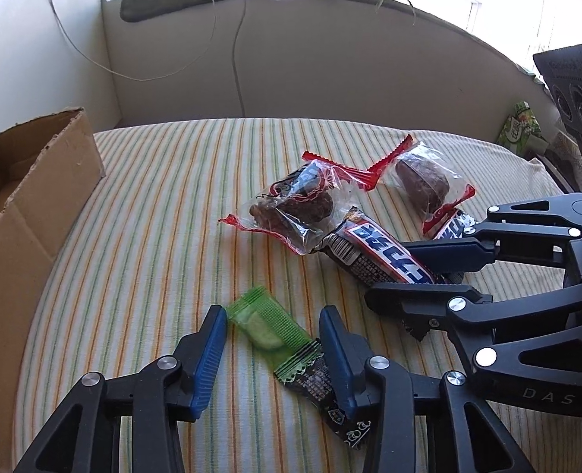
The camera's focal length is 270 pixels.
### Quick one: depth of point (405, 133)?
26.4 cm

### Checking: how far is point (331, 452) from my camera right now?
8.3 cm

### What's the depth of the green sachet at pixel (266, 329) in this frame?
11.4 cm

### depth of point (92, 304)
11.2 cm

### Compute the depth of point (397, 108) in camera coordinates.
59.6 cm

### Quick one: depth of point (325, 269)?
14.5 cm

### In terms of depth, which comes first from the camera: point (99, 213) or point (237, 329)?
Point (237, 329)

